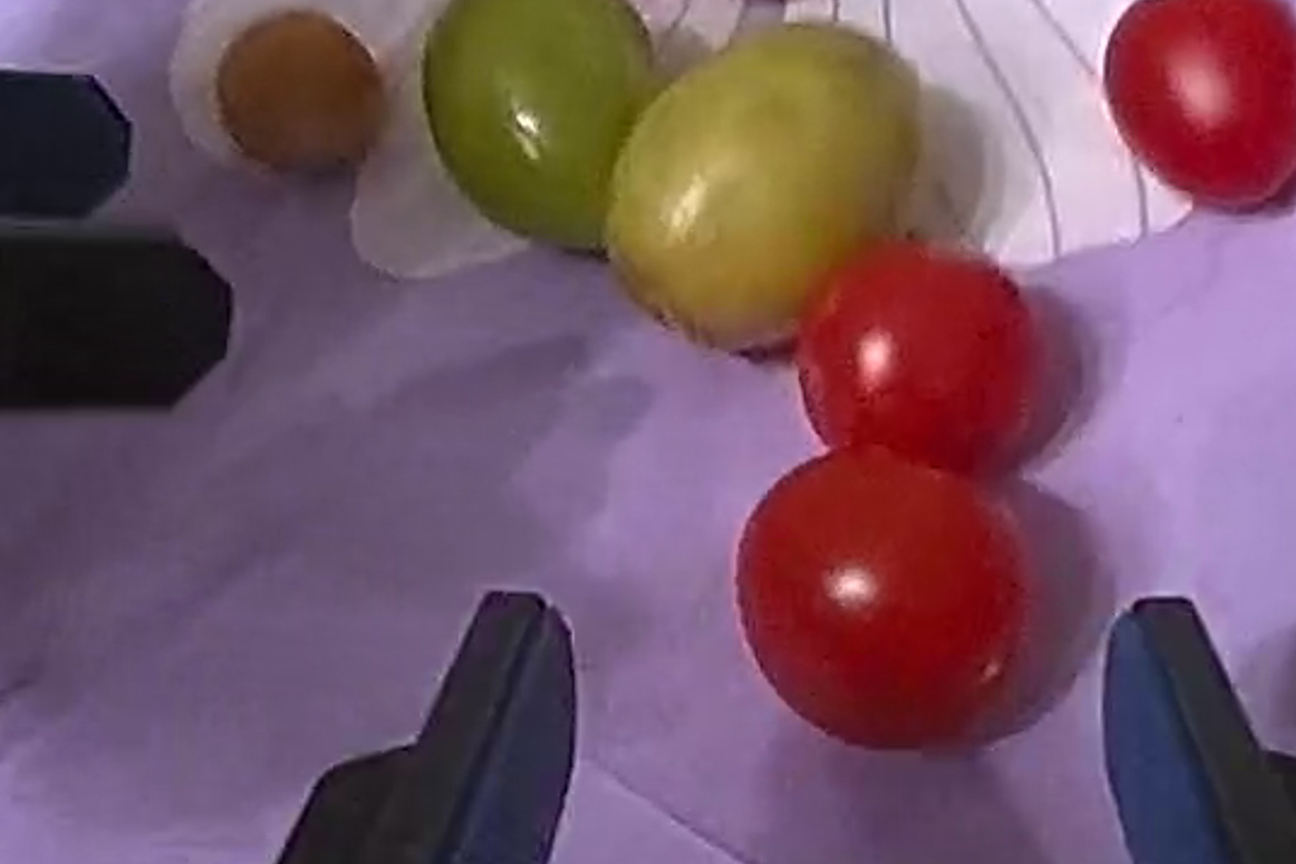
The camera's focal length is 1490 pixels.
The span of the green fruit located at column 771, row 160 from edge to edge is 30mm.
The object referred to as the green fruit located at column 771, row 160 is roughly 43mm long.
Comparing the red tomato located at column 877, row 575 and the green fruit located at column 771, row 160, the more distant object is the green fruit.
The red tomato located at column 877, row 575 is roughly 28mm across.
